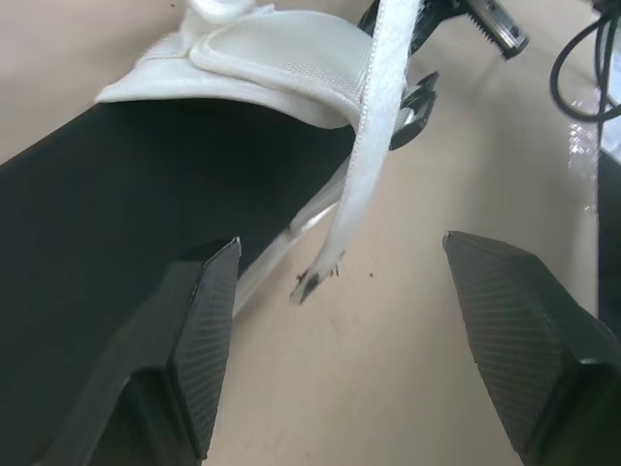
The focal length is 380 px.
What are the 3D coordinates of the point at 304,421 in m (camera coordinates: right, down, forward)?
(-0.004, 0.073, 0.144)

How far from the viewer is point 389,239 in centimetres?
20.8

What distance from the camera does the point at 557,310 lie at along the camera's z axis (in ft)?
0.21

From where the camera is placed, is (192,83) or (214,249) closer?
(214,249)

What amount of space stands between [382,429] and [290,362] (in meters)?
0.04

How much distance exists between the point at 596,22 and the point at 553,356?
319 millimetres

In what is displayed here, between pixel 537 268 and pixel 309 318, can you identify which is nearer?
pixel 537 268

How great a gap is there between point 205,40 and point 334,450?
15.9cm

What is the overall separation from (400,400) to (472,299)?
0.09 meters

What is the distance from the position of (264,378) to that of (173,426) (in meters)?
0.09

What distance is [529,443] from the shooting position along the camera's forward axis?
6.7 centimetres

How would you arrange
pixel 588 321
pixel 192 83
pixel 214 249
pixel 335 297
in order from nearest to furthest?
pixel 588 321 → pixel 214 249 → pixel 192 83 → pixel 335 297

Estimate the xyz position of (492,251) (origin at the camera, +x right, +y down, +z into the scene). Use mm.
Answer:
(38, 4, 82)

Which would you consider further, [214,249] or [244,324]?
[244,324]

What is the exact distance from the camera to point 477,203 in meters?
0.25

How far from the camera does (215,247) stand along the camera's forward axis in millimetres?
88

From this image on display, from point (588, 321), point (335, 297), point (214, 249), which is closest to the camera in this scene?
point (588, 321)

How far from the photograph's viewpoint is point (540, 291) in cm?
6.8

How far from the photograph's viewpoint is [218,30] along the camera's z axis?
0.14m

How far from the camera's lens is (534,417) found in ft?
0.21

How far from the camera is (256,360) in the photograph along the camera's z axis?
150mm

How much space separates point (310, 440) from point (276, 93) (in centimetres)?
12.4

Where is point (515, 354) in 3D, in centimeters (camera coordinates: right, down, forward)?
(3.7, 2.3, 7.0)
